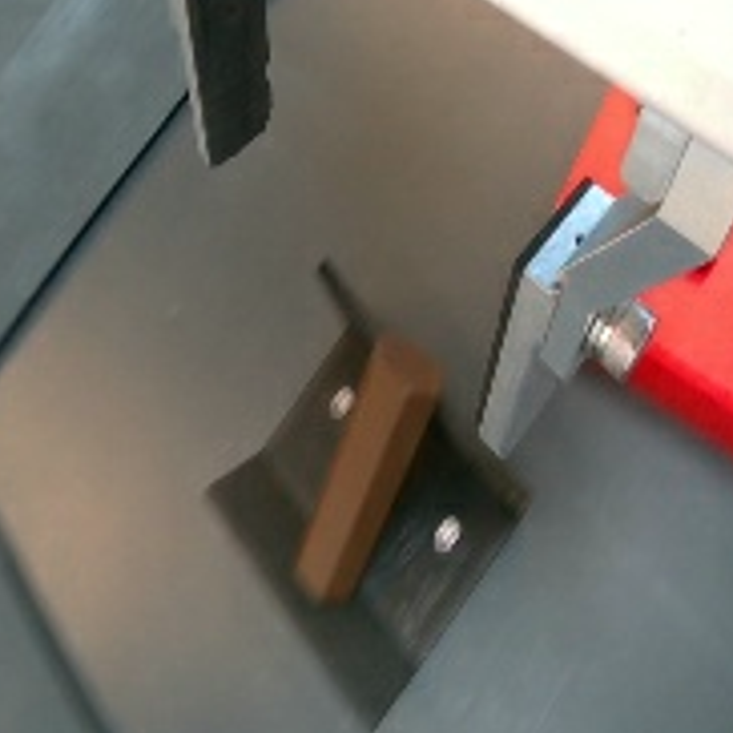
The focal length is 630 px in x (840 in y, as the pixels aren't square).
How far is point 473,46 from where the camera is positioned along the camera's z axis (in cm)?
37.8

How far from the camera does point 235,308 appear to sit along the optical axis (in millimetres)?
374

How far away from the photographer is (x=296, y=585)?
0.307 meters

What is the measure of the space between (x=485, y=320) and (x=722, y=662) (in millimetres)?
164

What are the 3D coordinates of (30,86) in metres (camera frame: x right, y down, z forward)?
(-0.205, -0.128, 0.370)

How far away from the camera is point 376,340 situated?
0.958 ft

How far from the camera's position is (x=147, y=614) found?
349 millimetres

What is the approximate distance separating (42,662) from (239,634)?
4.53 inches

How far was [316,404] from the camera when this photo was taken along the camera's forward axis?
0.347 metres

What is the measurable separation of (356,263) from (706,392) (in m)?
0.183

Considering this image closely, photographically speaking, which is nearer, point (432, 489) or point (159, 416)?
point (432, 489)

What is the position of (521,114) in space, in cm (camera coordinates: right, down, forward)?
(8.8, -10.8, 36.4)

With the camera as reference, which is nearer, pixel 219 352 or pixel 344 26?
pixel 219 352

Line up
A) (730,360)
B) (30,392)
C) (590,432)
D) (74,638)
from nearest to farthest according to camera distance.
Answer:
(730,360), (590,432), (74,638), (30,392)

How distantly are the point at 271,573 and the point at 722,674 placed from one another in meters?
0.212

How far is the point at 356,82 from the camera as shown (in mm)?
388

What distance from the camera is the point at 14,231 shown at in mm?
383

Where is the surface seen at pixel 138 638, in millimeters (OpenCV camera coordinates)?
(-129, 116, 347)

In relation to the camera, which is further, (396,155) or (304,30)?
(304,30)

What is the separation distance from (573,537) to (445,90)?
0.667 feet

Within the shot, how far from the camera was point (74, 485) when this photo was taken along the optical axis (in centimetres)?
37.2

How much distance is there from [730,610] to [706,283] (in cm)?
11.6

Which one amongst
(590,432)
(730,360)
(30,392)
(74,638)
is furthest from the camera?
(30,392)
